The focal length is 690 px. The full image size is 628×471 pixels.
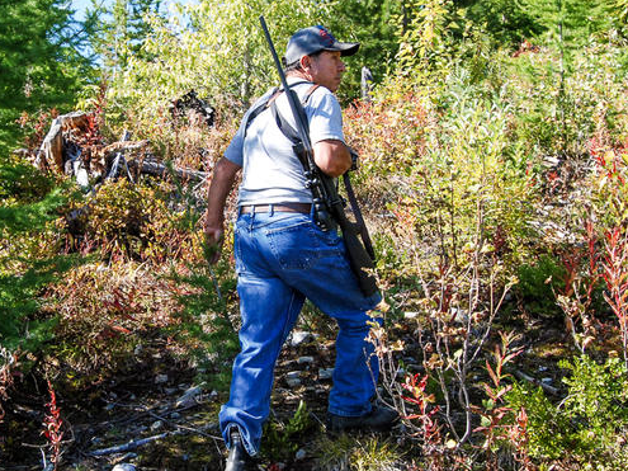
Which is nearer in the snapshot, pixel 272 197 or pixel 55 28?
pixel 272 197

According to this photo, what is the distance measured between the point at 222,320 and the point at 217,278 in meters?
0.24

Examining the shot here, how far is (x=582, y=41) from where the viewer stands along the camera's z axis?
988 cm

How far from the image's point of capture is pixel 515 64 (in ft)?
36.9

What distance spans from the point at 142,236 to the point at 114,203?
0.44 meters

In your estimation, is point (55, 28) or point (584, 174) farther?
point (584, 174)

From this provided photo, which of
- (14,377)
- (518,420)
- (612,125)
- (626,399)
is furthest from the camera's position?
(612,125)

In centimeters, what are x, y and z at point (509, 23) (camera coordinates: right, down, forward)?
(565, -631, 2134)

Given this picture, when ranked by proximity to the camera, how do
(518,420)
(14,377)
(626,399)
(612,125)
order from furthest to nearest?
(612,125)
(14,377)
(626,399)
(518,420)

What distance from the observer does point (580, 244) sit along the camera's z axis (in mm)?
5419

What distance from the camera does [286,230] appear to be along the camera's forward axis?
315 cm

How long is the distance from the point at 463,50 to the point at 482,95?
18.9 feet

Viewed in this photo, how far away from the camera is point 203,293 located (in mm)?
4185

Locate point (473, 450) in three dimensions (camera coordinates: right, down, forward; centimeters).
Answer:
(68, 94, 333)

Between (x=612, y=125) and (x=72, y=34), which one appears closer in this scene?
(x=72, y=34)

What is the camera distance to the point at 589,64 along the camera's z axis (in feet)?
24.4

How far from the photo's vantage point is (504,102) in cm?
752

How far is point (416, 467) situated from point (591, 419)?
0.74 metres

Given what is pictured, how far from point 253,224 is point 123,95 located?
24.4ft

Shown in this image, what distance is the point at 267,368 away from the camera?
10.6ft

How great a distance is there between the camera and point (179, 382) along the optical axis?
15.2 ft

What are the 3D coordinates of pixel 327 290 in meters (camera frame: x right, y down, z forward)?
(0.05, 0.25, 3.29)

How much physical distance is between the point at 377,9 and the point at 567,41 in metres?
9.81
